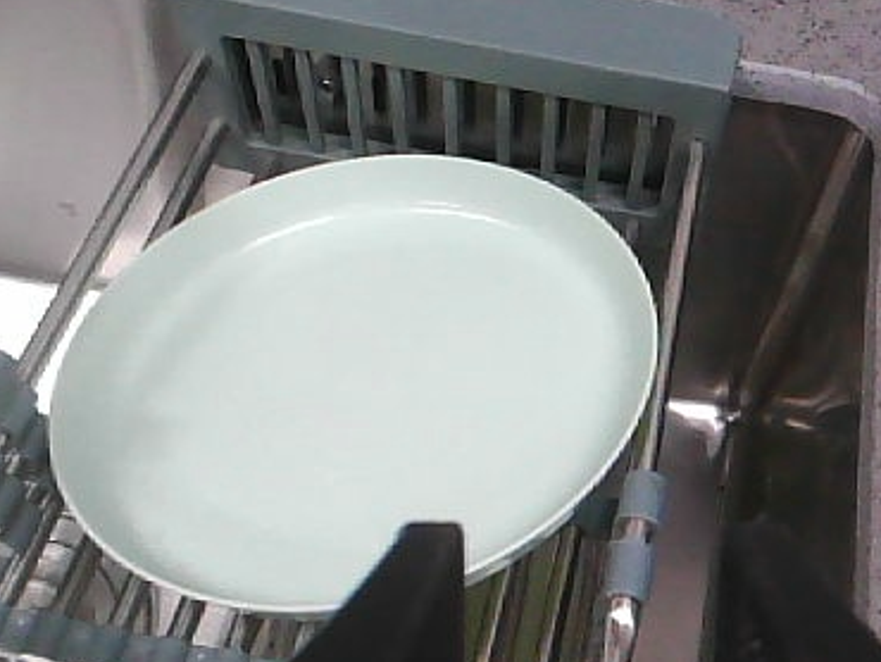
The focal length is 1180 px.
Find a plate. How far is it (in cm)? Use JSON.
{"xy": [379, 341], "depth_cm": 38.8}
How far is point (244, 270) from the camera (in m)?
0.408
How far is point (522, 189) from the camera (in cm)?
41.2
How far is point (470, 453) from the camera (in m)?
0.354
